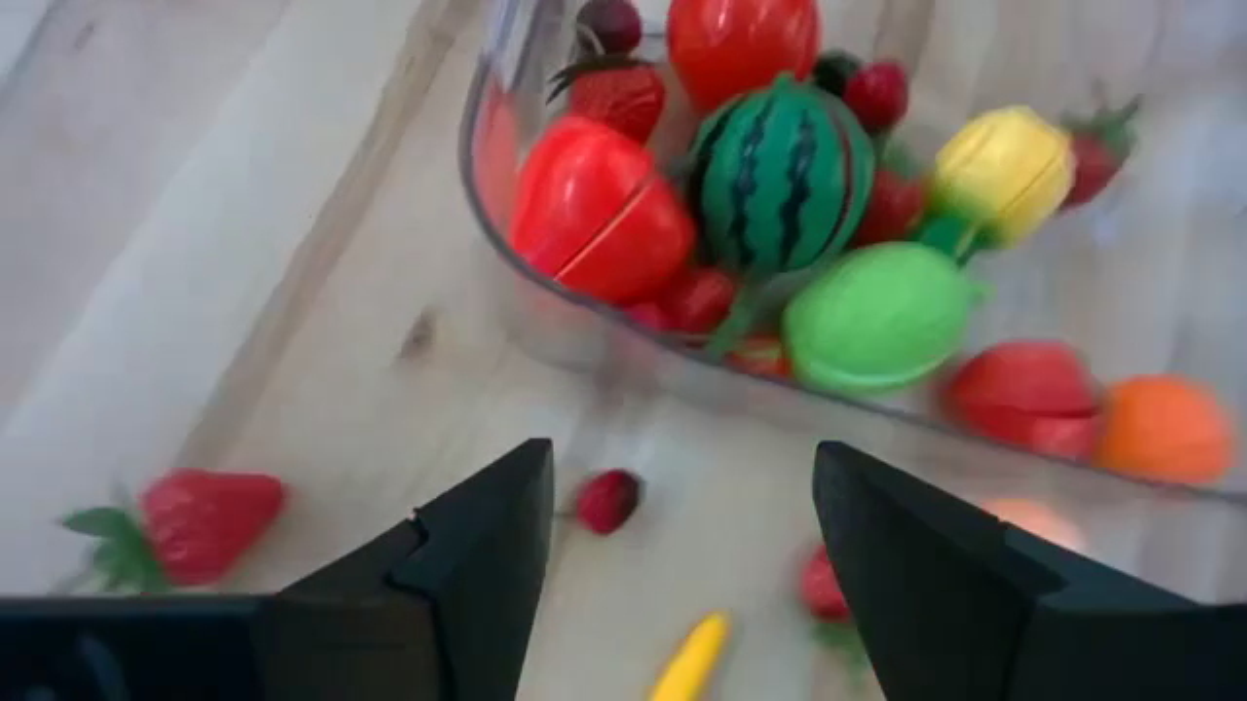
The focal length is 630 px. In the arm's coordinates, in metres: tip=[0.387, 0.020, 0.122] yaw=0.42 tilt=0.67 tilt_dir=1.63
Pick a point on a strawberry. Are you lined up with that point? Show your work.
Strawberry: pixel (170, 546)
Going straight down, the gripper lands at: (578, 495)
Error right in the image ≈ -0.108 m
Error up in the image ≈ -0.015 m
Image right, in the arm's axes = (cos(yaw), sin(yaw)) = (cos(0.42), sin(0.42)) = (0.913, 0.408)
Image up, in the arm's axes = (-sin(yaw), cos(yaw)) = (-0.408, 0.913)
Move = error right × image right + error up × image up = -0.108 × (0.913, 0.408) + (-0.015) × (-0.408, 0.913) = (-0.092, -0.058) m
Goal = tip + move = (0.387, 0.020) + (-0.092, -0.058) = (0.295, -0.038) m
Distance to move = √((-0.092)² + (-0.058)²) = 0.109 m
Lined up (within 0.02 m)? 0.109 ≥ 0.02, so no
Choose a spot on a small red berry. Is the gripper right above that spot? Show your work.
Small red berry: pixel (608, 497)
Going straight down, the gripper lands at: (578, 495)
Error right in the image ≈ 0.009 m
Error up in the image ≈ -0.001 m
Image right, in the arm's axes = (cos(yaw), sin(yaw)) = (cos(0.42), sin(0.42)) = (0.913, 0.408)
Image up, in the arm's axes = (-sin(yaw), cos(yaw)) = (-0.408, 0.913)
Move = error right × image right + error up × image up = 0.009 × (0.913, 0.408) + (-0.001) × (-0.408, 0.913) = (0.009, 0.003) m
Goal = tip + move = (0.387, 0.020) + (0.009, 0.003) = (0.396, 0.023) m
Distance to move = √(0.009² + 0.003²) = 0.009 m
Lined up (within 0.02 m)? 0.009 < 0.02, so yes
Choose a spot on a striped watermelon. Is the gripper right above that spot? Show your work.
Striped watermelon: pixel (782, 156)
Going straight down, the gripper lands at: (578, 495)
Error right in the image ≈ 0.049 m
Error up in the image ≈ 0.095 m
Image right, in the arm's axes = (cos(yaw), sin(yaw)) = (cos(0.42), sin(0.42)) = (0.913, 0.408)
Image up, in the arm's axes = (-sin(yaw), cos(yaw)) = (-0.408, 0.913)
Move = error right × image right + error up × image up = 0.049 × (0.913, 0.408) + 0.095 × (-0.408, 0.913) = (0.006, 0.107) m
Goal = tip + move = (0.387, 0.020) + (0.006, 0.107) = (0.393, 0.127) m
Distance to move = √(0.006² + 0.107²) = 0.107 m
Lined up (within 0.02 m)? 0.107 ≥ 0.02, so no
